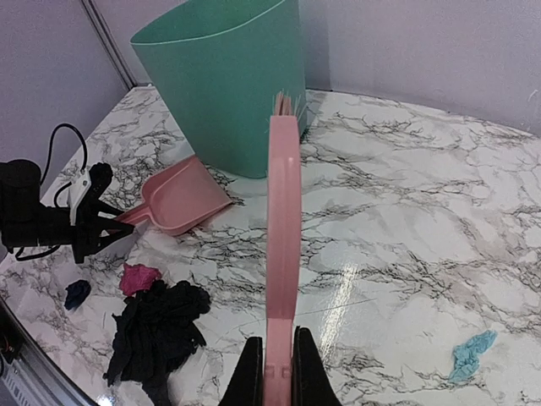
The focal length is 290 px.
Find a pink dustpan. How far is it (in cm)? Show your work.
Position in the image: (183, 194)
Edge pixels: (135, 224), (211, 177)
Apparent size = sqrt((211 - 135)^2 + (224 - 177)^2) = 89 px
Real size: about 15.2 cm
Distance = focal length * real size / apparent size = 290 * 15.2 / 89 = 49.5 cm
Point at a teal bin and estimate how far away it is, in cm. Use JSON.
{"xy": [218, 58], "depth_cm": 29.2}
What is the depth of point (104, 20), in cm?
66.2
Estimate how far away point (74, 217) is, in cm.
34.6
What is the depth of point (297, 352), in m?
0.08
